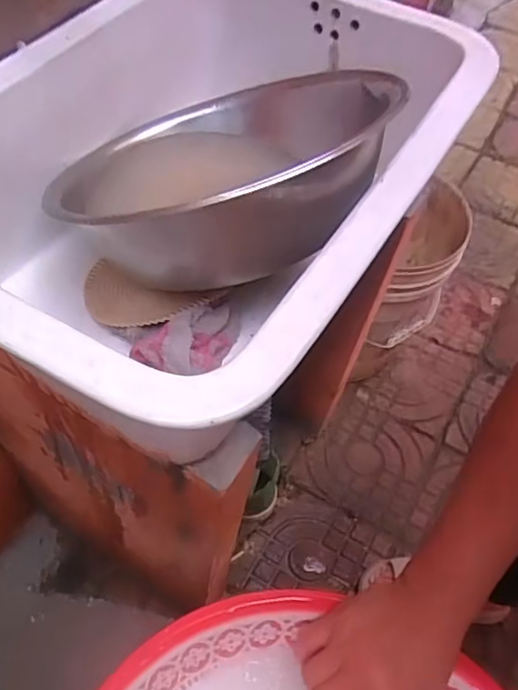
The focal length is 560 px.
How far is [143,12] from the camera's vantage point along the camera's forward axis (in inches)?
24.89

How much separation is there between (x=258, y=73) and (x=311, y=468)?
28.24 inches

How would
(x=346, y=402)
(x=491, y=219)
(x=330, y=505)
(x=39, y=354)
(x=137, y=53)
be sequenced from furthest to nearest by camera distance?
(x=491, y=219), (x=346, y=402), (x=330, y=505), (x=137, y=53), (x=39, y=354)

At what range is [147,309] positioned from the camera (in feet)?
1.842

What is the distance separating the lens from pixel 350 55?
0.688m

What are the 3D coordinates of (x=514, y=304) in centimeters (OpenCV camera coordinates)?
(62.0, -8.4, 147.6)

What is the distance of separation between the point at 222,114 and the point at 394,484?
0.784m

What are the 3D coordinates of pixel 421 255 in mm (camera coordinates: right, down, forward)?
(315, -164, 1183)

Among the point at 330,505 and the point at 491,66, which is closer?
the point at 491,66

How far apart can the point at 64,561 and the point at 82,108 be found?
72.4cm

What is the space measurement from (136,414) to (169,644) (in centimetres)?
20.6

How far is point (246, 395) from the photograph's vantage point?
1.162 feet

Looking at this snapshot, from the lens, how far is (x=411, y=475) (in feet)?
3.808

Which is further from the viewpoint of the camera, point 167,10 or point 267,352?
point 167,10

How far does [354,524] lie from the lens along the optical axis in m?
1.087

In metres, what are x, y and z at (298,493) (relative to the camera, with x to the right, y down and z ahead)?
(0.076, 0.305, 1.106)

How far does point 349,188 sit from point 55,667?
0.519m

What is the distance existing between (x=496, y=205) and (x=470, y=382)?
59.6cm

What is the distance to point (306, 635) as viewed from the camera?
1.413ft

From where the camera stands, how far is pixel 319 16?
700mm

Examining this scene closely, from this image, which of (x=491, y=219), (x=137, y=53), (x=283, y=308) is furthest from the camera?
(x=491, y=219)

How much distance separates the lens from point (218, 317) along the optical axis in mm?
556

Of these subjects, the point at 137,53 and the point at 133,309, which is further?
the point at 137,53
